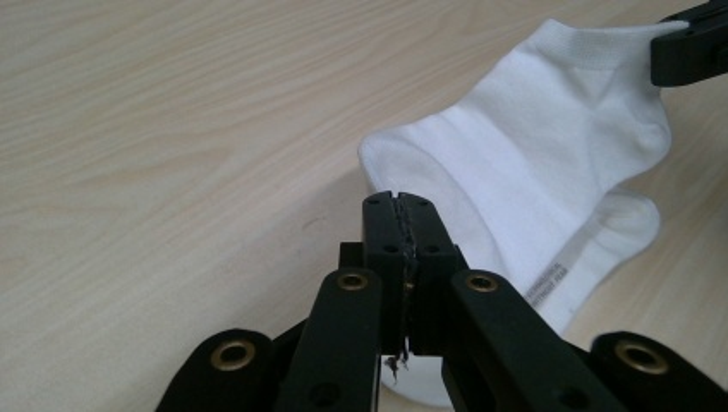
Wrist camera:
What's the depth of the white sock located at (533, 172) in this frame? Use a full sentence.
By my estimate, the white sock located at (533, 172) is 168 millimeters from the camera.
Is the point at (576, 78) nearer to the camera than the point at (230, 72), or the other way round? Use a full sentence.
From the camera's viewpoint, the closer of the point at (230, 72) and the point at (576, 78) is the point at (576, 78).
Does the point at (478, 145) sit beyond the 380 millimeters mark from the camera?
nope
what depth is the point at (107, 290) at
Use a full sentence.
The point at (107, 290) is at a depth of 148 millimeters.
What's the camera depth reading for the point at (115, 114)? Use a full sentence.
From the viewpoint of this photo, the point at (115, 114) is 193 millimeters away.
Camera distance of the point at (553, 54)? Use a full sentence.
Along the camera's viewing axis, the point at (553, 54) is 171 millimeters out.
